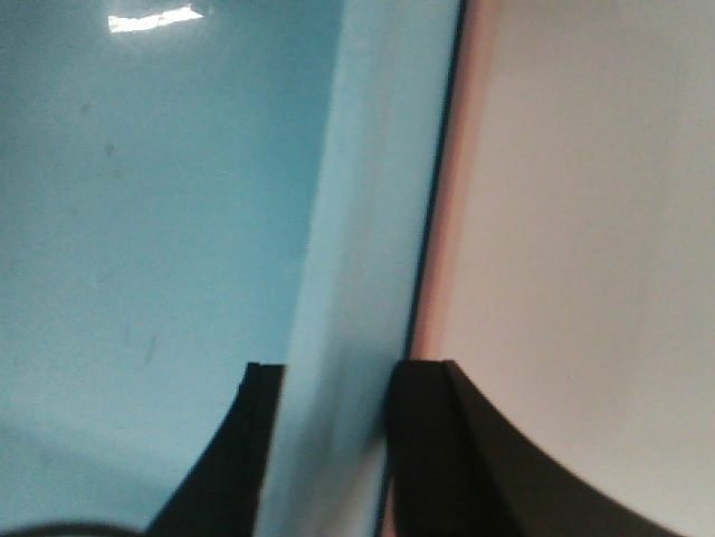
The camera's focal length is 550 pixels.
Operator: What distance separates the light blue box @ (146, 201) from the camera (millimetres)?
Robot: 222 millimetres
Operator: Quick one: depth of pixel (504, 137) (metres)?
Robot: 0.203 metres
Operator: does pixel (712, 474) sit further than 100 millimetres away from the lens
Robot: yes
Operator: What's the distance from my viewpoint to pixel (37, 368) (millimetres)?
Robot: 233 millimetres
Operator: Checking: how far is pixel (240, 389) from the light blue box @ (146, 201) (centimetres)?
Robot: 14.7 centimetres
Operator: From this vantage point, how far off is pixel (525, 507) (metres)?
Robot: 0.065 metres
